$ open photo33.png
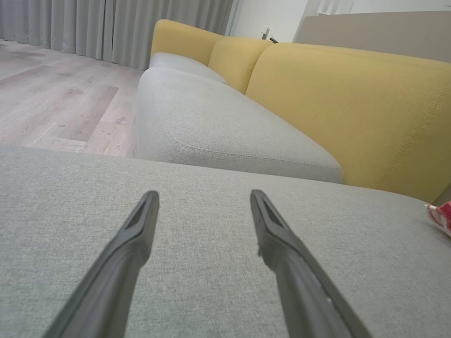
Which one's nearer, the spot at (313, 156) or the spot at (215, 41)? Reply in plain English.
The spot at (313, 156) is in front.
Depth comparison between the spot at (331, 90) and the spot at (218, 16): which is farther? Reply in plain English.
I'd go with the spot at (218, 16).
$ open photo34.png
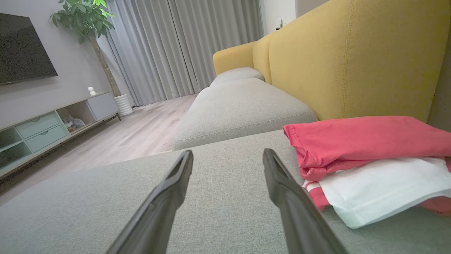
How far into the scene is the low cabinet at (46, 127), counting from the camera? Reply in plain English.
1.734 m from the camera.
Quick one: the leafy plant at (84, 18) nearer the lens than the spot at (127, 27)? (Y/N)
Y
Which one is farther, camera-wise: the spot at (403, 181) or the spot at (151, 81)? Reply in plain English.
I'd go with the spot at (151, 81).
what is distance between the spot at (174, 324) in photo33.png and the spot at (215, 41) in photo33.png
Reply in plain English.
approx 2.770 m
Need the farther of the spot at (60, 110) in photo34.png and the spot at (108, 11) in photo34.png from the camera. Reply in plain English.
The spot at (108, 11) in photo34.png sits farther back.
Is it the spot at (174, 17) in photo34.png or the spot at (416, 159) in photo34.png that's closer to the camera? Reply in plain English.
Pretty sure it's the spot at (416, 159) in photo34.png.
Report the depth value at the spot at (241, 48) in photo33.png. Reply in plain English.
Maybe 1.739 m.
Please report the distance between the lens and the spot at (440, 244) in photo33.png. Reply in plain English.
Roughly 0.335 m from the viewpoint.
